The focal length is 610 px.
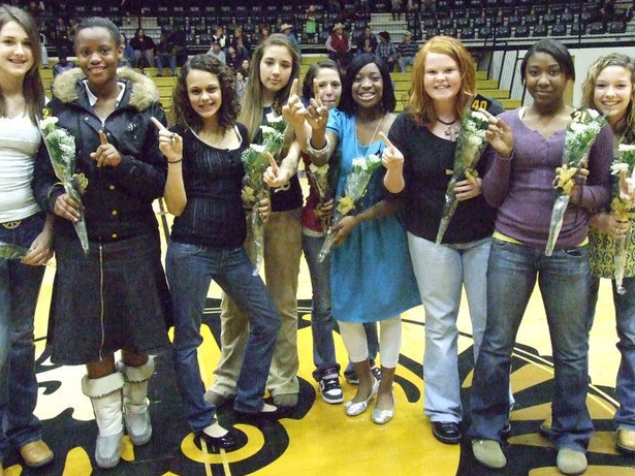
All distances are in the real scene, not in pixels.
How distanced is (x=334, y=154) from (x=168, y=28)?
14750 millimetres

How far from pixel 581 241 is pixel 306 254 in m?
1.23

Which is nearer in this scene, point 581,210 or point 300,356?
point 581,210

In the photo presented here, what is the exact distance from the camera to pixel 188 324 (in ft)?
8.24

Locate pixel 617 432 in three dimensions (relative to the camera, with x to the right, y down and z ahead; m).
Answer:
(1.28, 0.83, 2.63)

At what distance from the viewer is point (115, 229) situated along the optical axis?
2.33 metres

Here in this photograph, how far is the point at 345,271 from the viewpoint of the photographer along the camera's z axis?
274 cm

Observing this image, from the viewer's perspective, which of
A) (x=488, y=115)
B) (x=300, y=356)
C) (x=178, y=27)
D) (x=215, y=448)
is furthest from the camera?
(x=178, y=27)

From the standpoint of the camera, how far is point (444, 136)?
8.11 feet

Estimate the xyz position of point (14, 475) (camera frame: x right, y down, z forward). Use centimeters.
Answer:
(-123, 97, 249)

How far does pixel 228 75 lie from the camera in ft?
8.25

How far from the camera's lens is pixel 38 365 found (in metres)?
3.48

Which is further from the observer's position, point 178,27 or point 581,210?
point 178,27

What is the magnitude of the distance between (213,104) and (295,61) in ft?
1.73

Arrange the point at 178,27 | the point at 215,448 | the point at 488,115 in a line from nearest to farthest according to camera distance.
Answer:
the point at 488,115 < the point at 215,448 < the point at 178,27

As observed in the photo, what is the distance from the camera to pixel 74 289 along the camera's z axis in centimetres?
233

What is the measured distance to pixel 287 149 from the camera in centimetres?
268

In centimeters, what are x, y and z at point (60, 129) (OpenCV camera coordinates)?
(-93, -39, 218)

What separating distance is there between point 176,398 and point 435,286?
1465mm

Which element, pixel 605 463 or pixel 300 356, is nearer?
pixel 605 463

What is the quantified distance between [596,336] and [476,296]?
1.60m

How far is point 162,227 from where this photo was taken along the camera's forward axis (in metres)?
6.46

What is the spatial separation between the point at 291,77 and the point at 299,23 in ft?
50.6
